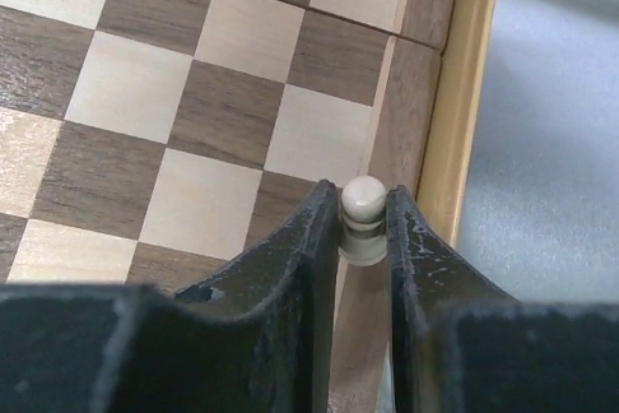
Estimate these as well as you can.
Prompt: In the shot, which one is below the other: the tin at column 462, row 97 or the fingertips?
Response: the fingertips

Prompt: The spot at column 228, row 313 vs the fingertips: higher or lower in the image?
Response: lower

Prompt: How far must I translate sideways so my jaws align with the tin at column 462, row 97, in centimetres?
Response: right: 2.9 cm

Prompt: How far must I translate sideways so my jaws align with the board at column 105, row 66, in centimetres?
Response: left: 8.2 cm

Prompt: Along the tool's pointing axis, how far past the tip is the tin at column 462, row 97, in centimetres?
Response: around 3.7 cm

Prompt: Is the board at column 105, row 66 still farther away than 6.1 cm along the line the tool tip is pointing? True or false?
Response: false

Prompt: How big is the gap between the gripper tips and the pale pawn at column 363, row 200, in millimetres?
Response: around 17 mm

